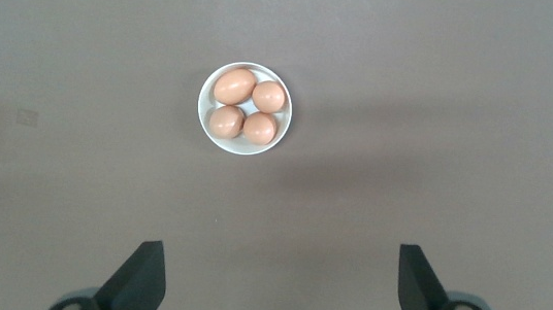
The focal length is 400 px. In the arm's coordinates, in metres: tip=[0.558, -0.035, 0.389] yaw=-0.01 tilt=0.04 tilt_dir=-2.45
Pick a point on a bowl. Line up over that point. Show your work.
Bowl: pixel (239, 144)
Where the gripper would land: (309, 111)
Error right in the image ≈ -0.090 m
Error up in the image ≈ -0.037 m
Image right, in the arm's axes = (cos(yaw), sin(yaw)) = (cos(-0.01), sin(-0.01)) = (1.000, -0.010)
Image up, in the arm's axes = (-sin(yaw), cos(yaw)) = (0.010, 1.000)
Move = error right × image right + error up × image up = -0.090 × (1.000, -0.010) + (-0.037) × (0.010, 1.000) = (-0.090, -0.036) m
Goal = tip + move = (0.558, -0.035) + (-0.090, -0.036) = (0.468, -0.071) m
Distance to move = √((-0.090)² + (-0.036)²) = 0.097 m
Lined up already (within 0.02 m)? 0.097 ≥ 0.02, so no
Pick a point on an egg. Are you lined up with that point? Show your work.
Egg: pixel (234, 85)
Where the gripper would land: (309, 111)
Error right in the image ≈ -0.092 m
Error up in the image ≈ 0.040 m
Image right, in the arm's axes = (cos(yaw), sin(yaw)) = (cos(-0.01), sin(-0.01)) = (1.000, -0.010)
Image up, in the arm's axes = (-sin(yaw), cos(yaw)) = (0.010, 1.000)
Move = error right × image right + error up × image up = -0.092 × (1.000, -0.010) + 0.040 × (0.010, 1.000) = (-0.092, 0.041) m
Goal = tip + move = (0.558, -0.035) + (-0.092, 0.041) = (0.466, 0.006) m
Distance to move = √((-0.092)² + 0.041²) = 0.101 m
Lined up (within 0.02 m)? 0.101 ≥ 0.02, so no
